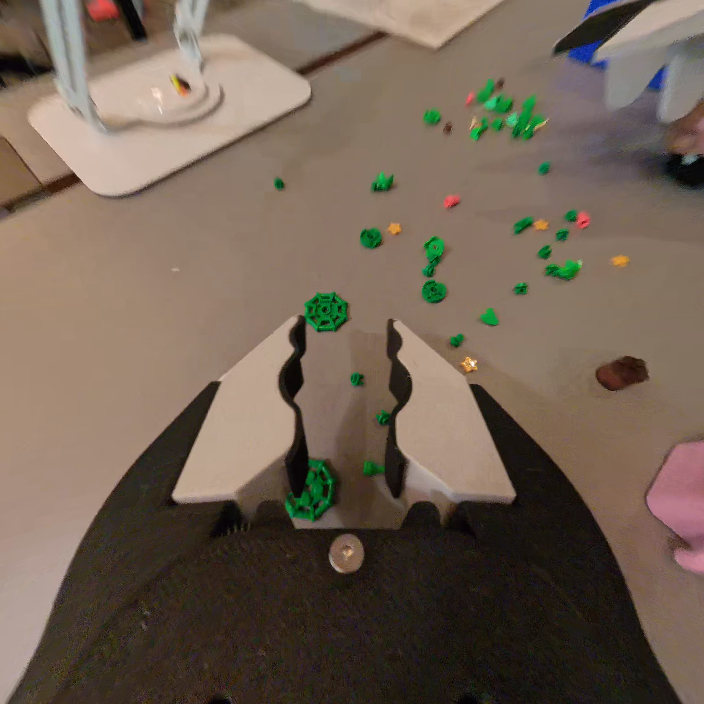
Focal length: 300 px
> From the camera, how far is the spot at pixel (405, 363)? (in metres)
It's roughly 0.103 m from the lens.
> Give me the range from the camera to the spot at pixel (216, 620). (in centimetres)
The depth is 4.3 cm.
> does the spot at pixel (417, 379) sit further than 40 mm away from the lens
Yes.
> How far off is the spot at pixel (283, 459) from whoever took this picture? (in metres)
Depth: 0.070 m.
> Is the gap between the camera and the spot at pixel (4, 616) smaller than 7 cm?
No.
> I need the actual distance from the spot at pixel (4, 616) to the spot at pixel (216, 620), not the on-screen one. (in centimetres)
~17.9 cm
